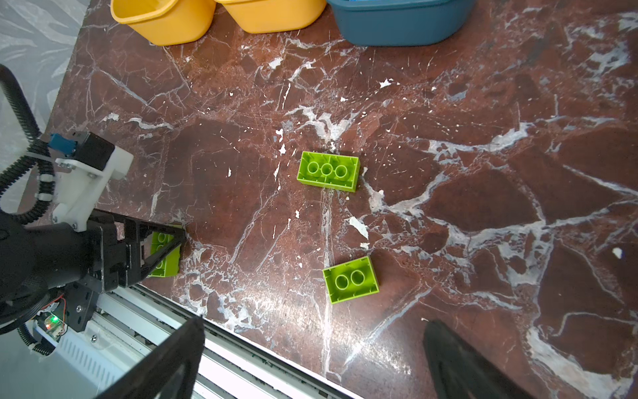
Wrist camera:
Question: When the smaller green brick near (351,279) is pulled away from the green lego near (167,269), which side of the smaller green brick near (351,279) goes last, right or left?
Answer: Left

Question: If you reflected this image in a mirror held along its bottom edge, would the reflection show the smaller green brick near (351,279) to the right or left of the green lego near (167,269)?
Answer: Right

